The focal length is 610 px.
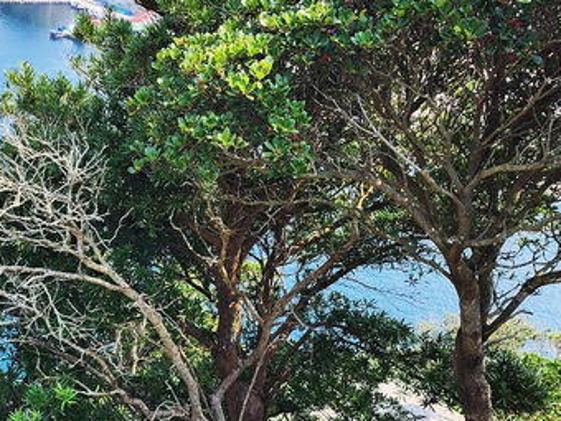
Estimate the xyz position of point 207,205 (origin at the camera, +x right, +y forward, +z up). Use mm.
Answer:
(-632, 5087, 43)

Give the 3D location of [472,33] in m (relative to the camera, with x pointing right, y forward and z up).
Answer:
(1.12, 3.86, 1.06)

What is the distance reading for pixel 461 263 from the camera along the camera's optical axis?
17.2ft

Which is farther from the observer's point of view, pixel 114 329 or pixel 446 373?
pixel 446 373

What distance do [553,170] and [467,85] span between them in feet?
3.07

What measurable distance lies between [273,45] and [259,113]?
0.47m

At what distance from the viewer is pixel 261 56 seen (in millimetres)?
4221

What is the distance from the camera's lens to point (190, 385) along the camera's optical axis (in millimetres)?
4652

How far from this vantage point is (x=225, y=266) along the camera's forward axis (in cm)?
588

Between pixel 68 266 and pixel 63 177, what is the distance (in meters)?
0.83

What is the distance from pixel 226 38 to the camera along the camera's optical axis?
414 cm

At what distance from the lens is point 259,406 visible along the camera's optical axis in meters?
6.55

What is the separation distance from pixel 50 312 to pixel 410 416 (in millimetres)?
5381

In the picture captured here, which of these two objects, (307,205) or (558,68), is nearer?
(558,68)

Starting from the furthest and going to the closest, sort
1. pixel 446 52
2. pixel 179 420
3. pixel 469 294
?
pixel 179 420, pixel 469 294, pixel 446 52

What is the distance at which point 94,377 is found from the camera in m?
5.29

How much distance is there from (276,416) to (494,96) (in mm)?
5144

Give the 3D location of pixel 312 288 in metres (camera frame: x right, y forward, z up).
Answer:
(0.32, 6.96, -0.86)

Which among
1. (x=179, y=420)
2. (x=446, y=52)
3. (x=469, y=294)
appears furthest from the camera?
(x=179, y=420)

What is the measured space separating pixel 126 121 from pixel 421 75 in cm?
269

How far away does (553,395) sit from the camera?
9.49m

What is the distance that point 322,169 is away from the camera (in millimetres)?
4760
